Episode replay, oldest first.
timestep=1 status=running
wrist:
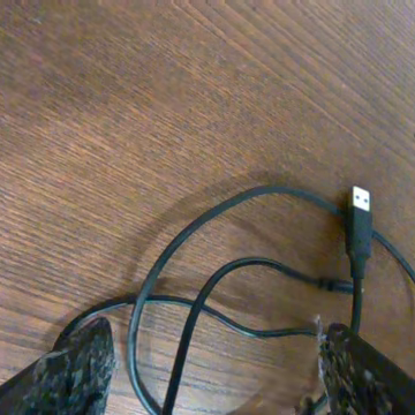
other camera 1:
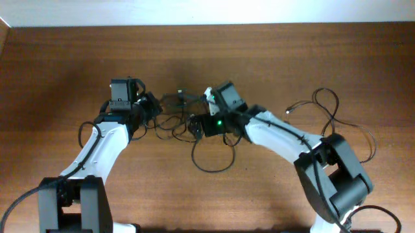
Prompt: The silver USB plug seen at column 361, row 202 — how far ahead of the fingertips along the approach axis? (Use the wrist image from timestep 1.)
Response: roughly 11.6 cm

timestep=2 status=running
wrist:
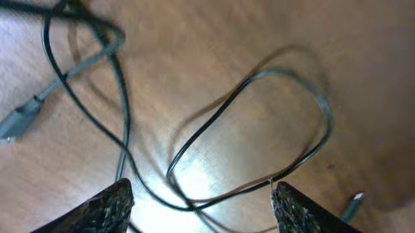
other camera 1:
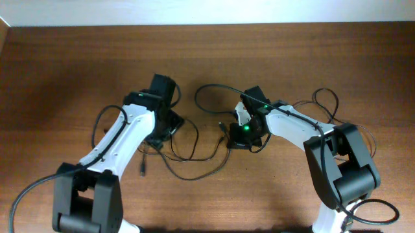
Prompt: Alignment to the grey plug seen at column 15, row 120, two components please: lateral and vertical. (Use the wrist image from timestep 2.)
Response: 13.5 cm to the left / 0.6 cm up

